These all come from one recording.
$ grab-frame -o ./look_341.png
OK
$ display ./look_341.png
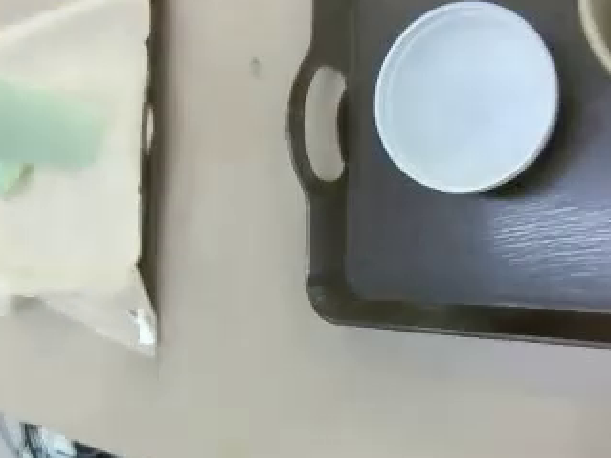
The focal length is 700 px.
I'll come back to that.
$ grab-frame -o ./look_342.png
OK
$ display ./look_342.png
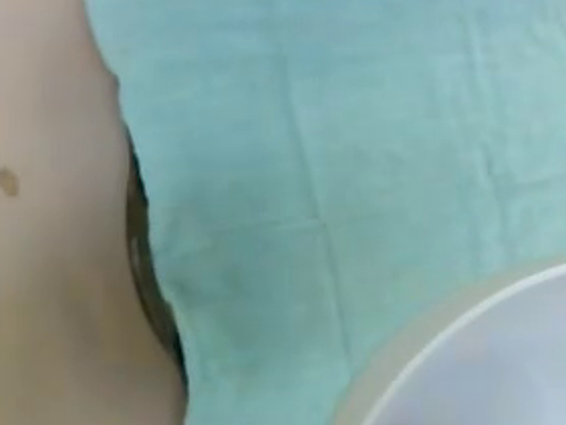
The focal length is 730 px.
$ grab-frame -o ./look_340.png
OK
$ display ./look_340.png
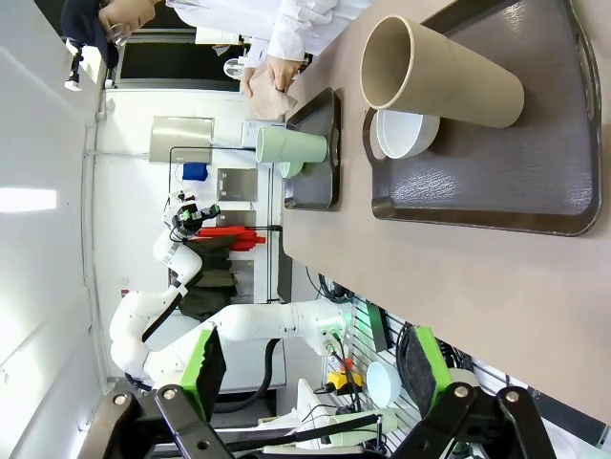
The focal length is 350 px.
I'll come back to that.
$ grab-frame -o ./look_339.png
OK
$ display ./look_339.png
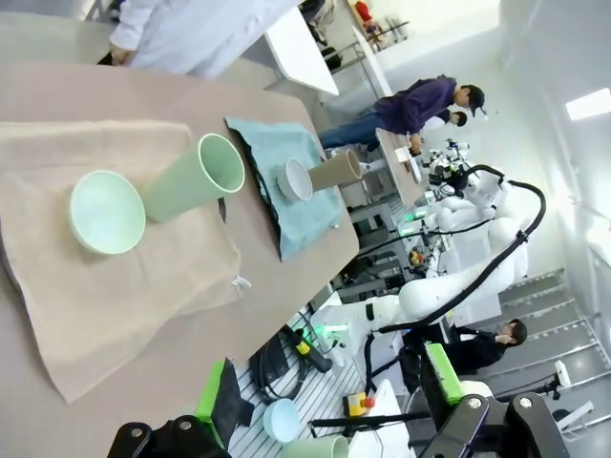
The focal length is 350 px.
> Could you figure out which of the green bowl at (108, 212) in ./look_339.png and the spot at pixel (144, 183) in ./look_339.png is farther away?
The spot at pixel (144, 183) in ./look_339.png, it's more distant.
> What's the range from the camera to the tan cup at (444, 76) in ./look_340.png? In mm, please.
Depth: 243 millimetres.
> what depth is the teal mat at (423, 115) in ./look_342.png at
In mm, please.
423 millimetres, roughly.
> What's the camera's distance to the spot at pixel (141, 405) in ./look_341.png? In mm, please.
Somewhere near 613 millimetres.
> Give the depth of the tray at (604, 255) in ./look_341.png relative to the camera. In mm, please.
About 394 millimetres from the camera.
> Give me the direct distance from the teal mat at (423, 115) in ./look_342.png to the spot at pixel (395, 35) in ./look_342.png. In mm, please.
I'd say 50 millimetres.
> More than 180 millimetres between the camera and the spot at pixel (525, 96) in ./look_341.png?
yes
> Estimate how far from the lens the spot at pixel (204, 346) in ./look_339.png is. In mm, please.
It's about 618 millimetres away.
